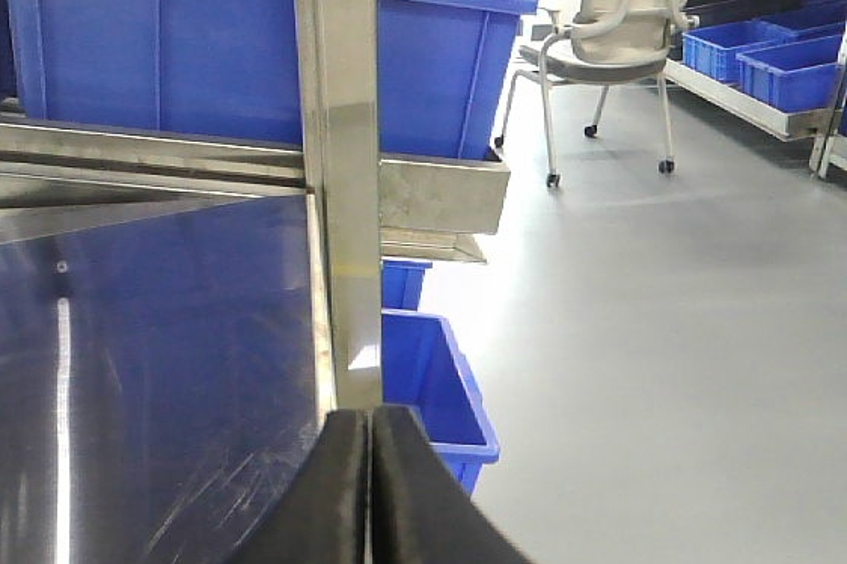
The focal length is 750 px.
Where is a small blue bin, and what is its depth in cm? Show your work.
Position in the image: (791, 74)
Endpoints: (742, 87), (835, 70)
Size in pixels = sqrt((835 - 742)^2 + (87 - 70)^2) = 95 px
Physical size: about 36.9 cm
Distance from the camera = focal length * physical size / size in pixels = 750 * 36.9 / 95 = 291.3 cm
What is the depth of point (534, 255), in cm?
230.6
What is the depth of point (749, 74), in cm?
308.7
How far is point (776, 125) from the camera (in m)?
2.93
